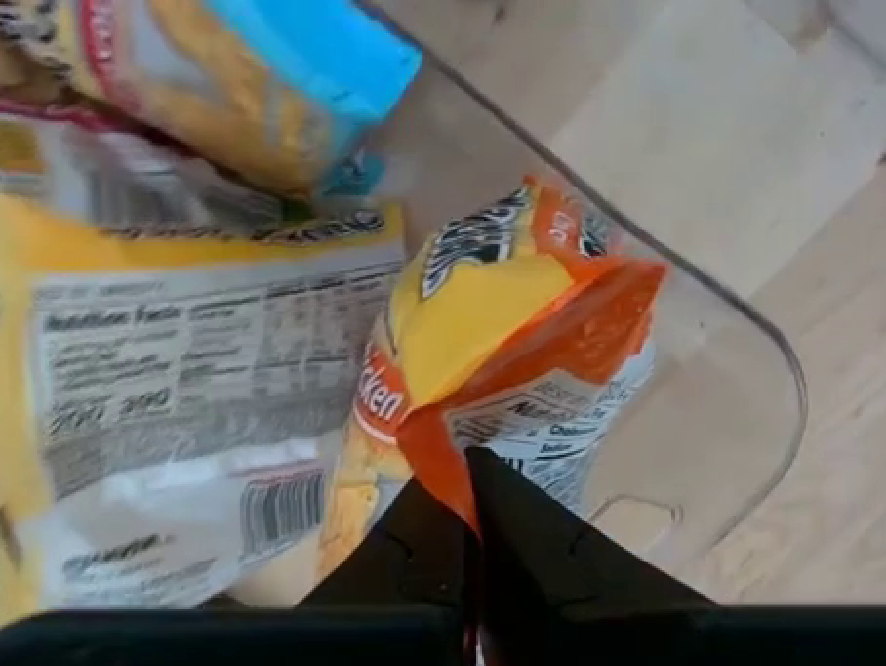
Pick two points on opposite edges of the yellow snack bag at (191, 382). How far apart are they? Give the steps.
Physical span: about 9.7 cm
Endpoints: (177, 228), (211, 594)
Span in the image = sqrt((211 - 177)^2 + (594 - 228)^2) = 368 px
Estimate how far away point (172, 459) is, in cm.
16.2
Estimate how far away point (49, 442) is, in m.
0.138
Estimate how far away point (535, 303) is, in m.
0.090
